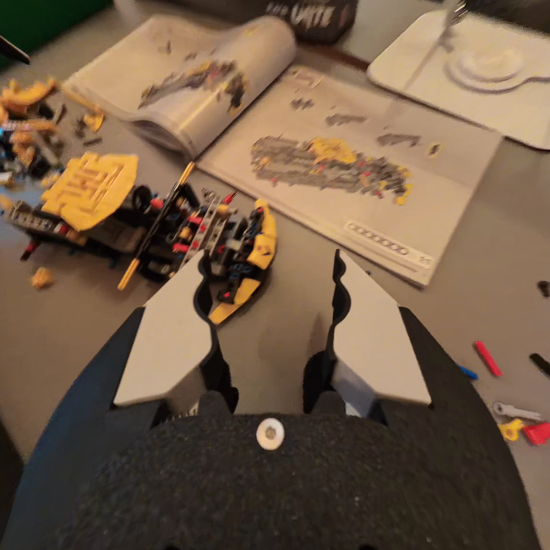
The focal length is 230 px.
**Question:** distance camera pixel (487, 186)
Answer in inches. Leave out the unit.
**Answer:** 8.6

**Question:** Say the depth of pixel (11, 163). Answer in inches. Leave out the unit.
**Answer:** 10.8

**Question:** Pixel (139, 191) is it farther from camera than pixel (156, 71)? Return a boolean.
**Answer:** false

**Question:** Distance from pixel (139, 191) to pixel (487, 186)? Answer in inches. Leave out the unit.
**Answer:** 12.4

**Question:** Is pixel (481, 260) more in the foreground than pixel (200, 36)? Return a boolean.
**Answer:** true

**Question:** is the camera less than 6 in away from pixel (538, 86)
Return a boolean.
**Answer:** false

